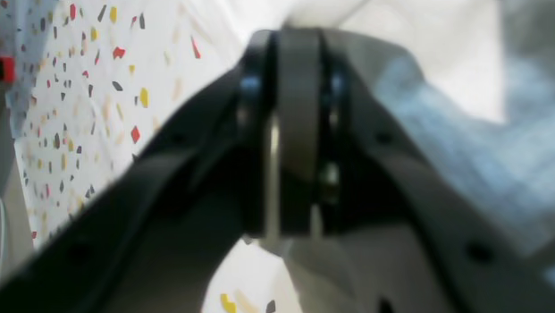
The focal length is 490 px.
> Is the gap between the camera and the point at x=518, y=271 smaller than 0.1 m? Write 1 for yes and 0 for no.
1
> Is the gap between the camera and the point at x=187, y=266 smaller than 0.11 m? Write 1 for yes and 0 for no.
1
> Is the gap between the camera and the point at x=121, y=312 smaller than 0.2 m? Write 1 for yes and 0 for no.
1
